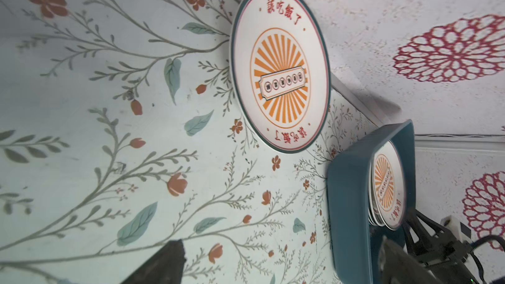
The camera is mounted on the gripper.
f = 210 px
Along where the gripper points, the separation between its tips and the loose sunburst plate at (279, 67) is 20 cm.
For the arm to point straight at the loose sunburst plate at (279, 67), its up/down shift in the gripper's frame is 4 cm up.
